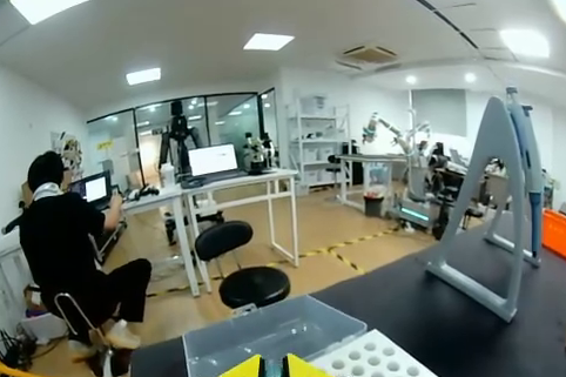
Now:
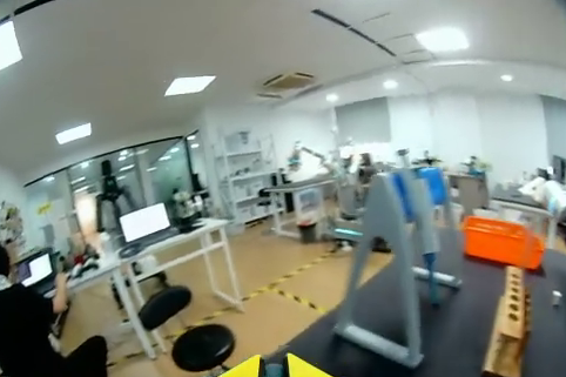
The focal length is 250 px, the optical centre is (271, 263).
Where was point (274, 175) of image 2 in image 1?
[345, 145]
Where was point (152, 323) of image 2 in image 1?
[206, 254]
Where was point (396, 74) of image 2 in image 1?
[476, 68]
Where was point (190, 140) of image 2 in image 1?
[264, 98]
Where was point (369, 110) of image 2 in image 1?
[446, 100]
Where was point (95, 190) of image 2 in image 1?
[161, 131]
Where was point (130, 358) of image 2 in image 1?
[173, 292]
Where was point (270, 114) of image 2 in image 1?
[348, 84]
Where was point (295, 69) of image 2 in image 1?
[377, 43]
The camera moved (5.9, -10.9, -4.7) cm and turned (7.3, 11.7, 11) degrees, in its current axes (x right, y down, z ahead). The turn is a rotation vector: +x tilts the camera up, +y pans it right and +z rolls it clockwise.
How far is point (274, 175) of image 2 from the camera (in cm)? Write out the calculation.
Match in image 1: (345, 145)
Lens distortion: too large to triangulate
Depth ≈ 520.2 cm
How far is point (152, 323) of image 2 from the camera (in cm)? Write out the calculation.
Match in image 1: (206, 254)
Lens distortion: too large to triangulate
Depth ≈ 105.8 cm
